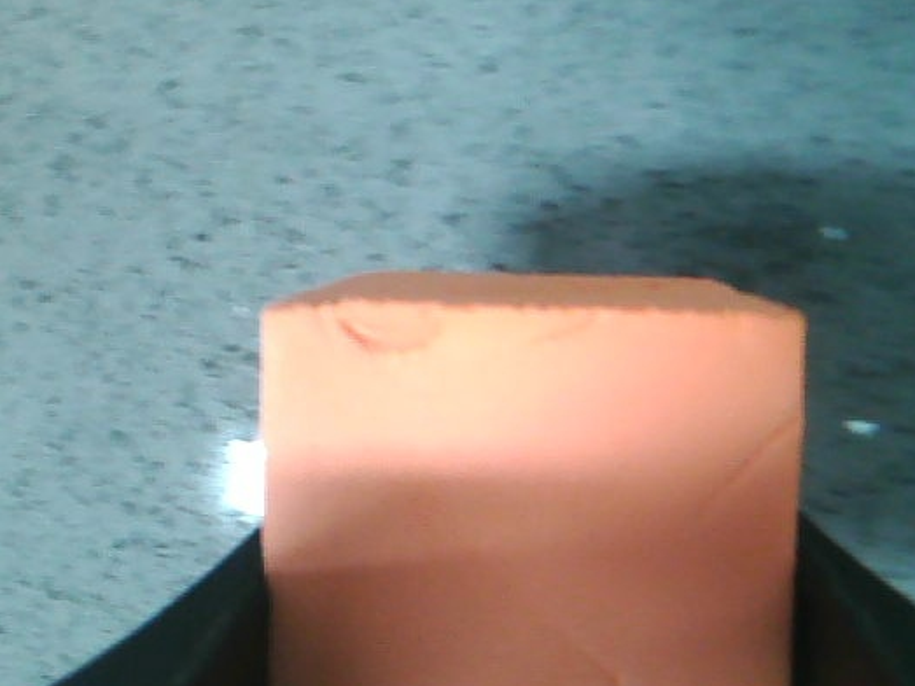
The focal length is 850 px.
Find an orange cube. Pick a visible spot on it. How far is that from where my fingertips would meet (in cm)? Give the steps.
Where the fingertips would meet: pixel (542, 561), depth ~ 11.7 cm
Orange cube: pixel (527, 524), depth ~ 8.2 cm
Ahead = object depth - fingertip depth = 8.2 - 11.7 = -3.5 cm
Right of the fingertips ~ -0.2 cm
Down from the fingertips ~ -1.3 cm
Straight-line distance = sqrt(ahead**2 + right**2 + down**2) = sqrt((-3.5)**2 + (-0.2)**2 + (-1.3)**2) = 3.7 cm
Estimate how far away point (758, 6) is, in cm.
16.2
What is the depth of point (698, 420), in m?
0.082
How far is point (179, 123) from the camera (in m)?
0.184
